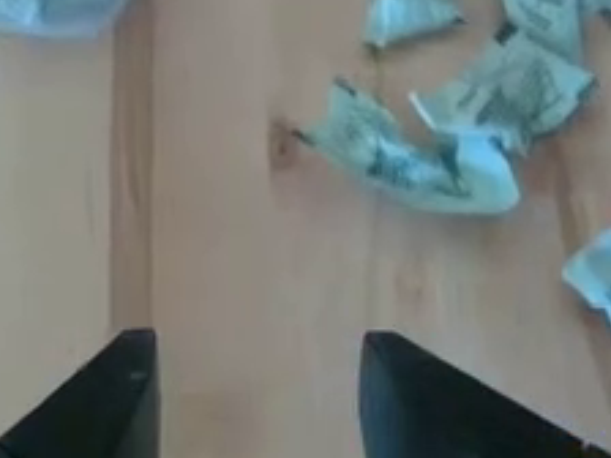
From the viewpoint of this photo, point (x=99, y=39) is 25.6 cm away.
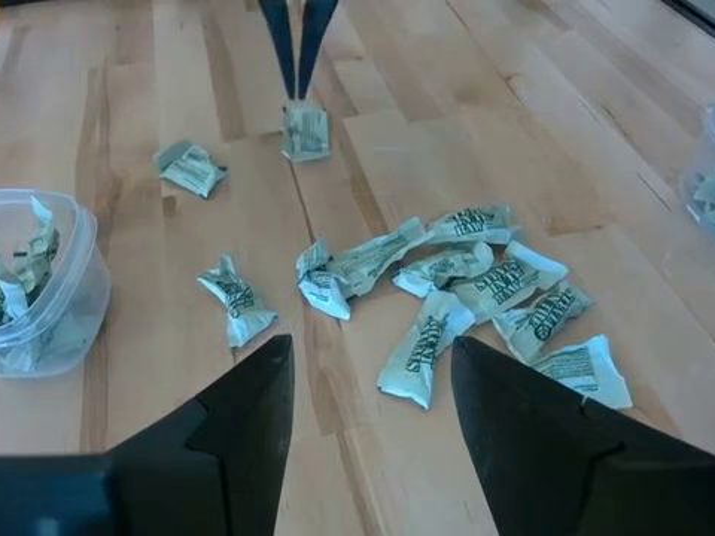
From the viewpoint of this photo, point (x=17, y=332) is 18.6 cm away.
